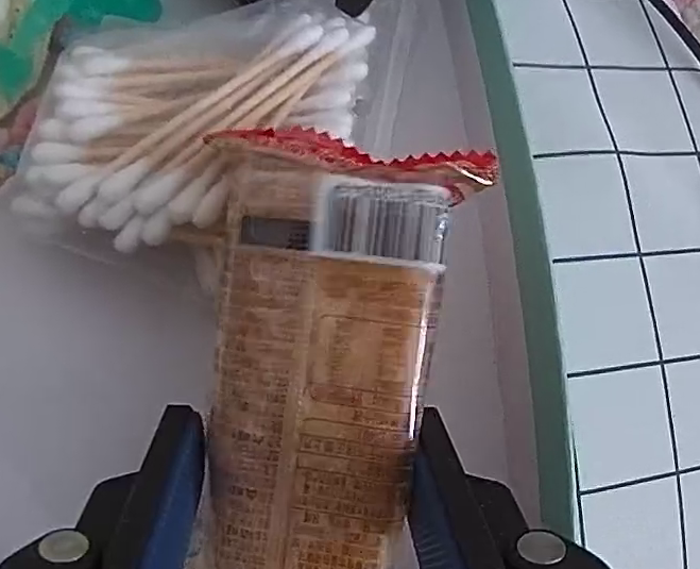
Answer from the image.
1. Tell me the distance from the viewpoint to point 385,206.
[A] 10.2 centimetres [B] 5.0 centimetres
A
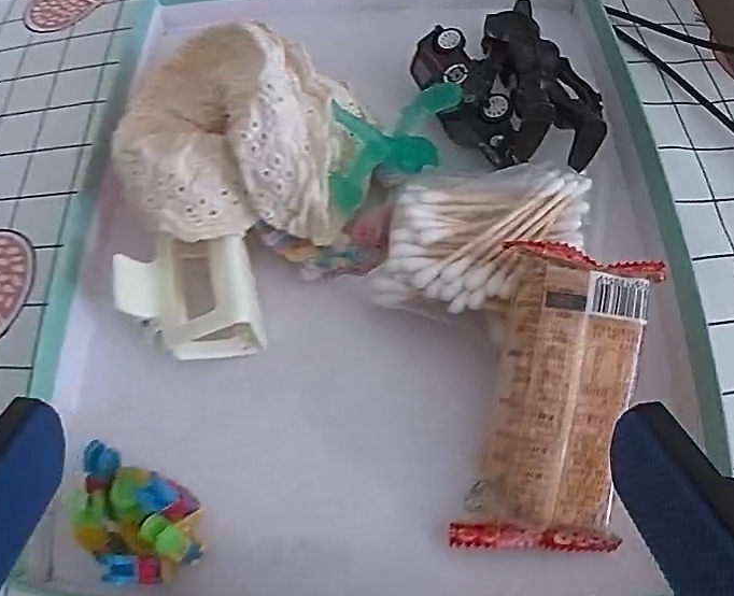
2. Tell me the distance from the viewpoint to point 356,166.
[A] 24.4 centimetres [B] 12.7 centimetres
A
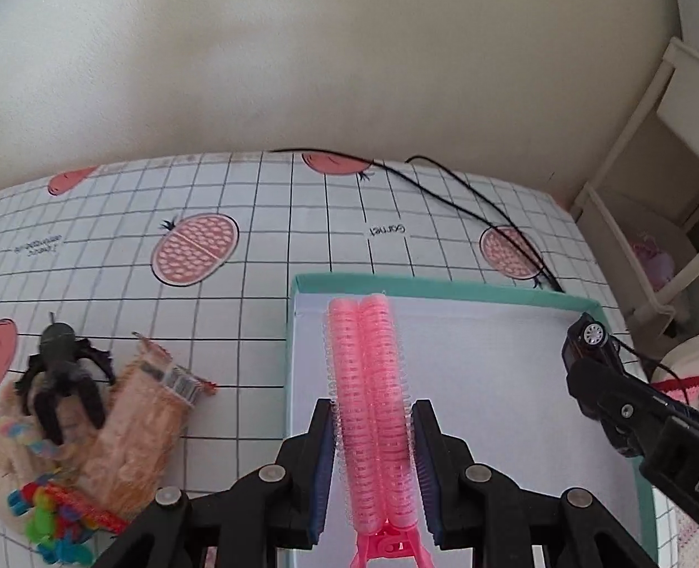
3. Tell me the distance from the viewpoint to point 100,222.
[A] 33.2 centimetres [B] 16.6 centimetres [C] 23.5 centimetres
C
